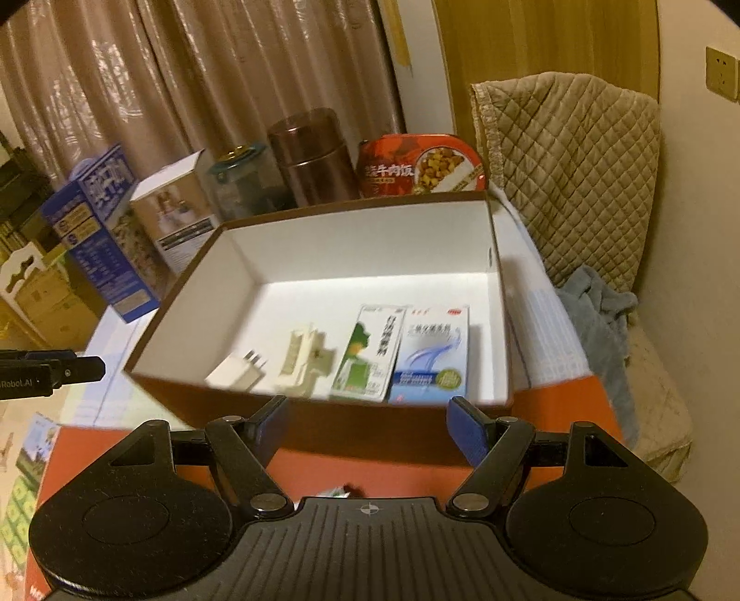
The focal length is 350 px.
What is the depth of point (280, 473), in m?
0.30
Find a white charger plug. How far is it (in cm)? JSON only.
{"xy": [236, 370], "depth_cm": 36.5}
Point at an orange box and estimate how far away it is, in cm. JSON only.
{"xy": [362, 428], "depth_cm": 23.2}
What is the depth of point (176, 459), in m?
0.08
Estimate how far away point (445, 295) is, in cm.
40.4
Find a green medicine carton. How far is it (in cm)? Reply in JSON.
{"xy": [370, 354], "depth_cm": 33.3}
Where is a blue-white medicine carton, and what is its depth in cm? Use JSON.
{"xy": [430, 354], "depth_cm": 30.5}
